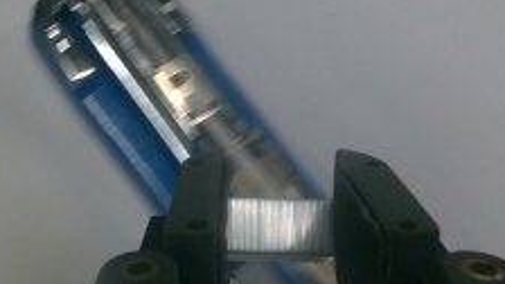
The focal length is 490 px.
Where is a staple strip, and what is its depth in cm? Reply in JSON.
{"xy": [278, 226], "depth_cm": 8.9}
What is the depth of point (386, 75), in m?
0.212
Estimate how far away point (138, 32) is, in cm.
17.3
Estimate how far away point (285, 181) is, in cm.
14.7
